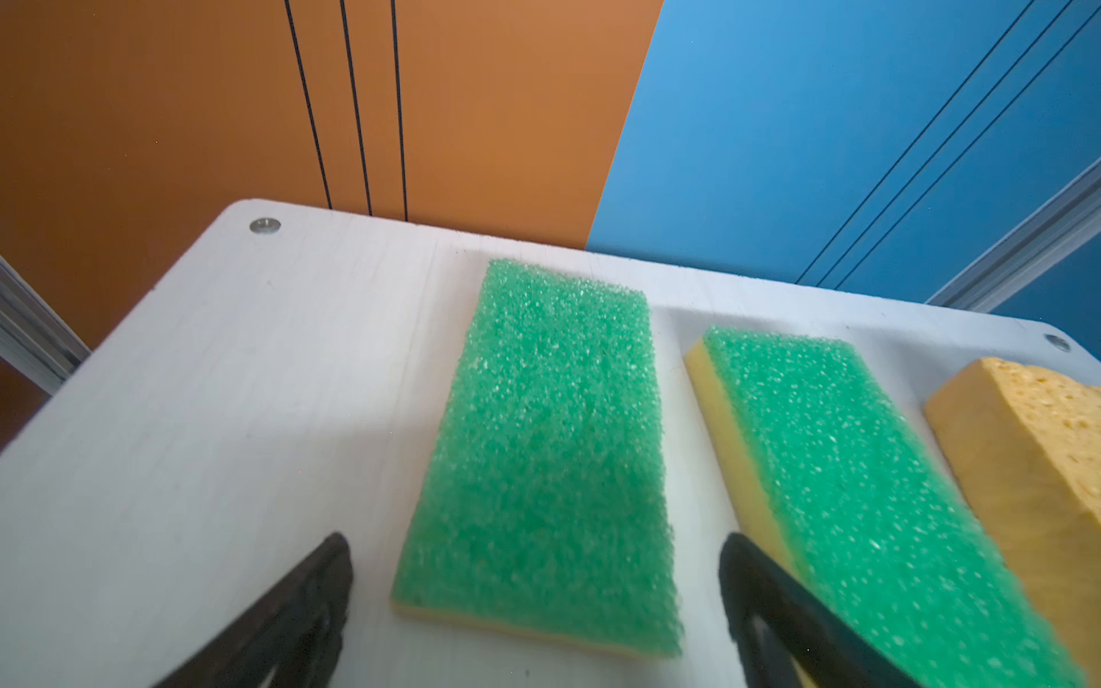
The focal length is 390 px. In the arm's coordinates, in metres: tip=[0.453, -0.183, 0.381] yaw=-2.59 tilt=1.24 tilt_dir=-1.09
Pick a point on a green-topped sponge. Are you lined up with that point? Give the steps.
Green-topped sponge: at (537, 465)
Spot straight below the gripper: (533, 560)
Error right in the image ≈ 0.001 m
Error up in the image ≈ 0.022 m
Image right, in the arm's axes = (cos(yaw), sin(yaw)) = (cos(-2.59), sin(-2.59)) = (-0.852, -0.524)
Image up, in the arm's axes = (-sin(yaw), cos(yaw)) = (0.524, -0.852)
Move = error right × image right + error up × image up = 0.001 × (-0.852, -0.524) + 0.022 × (0.524, -0.852) = (0.011, -0.019) m
Target = tip + move = (0.453, -0.183) + (0.011, -0.019) = (0.464, -0.202) m
Distance to move = √(0.011² + (-0.019)²) = 0.022 m
Lined up (within 0.02 m)? 0.022 ≥ 0.02, so no
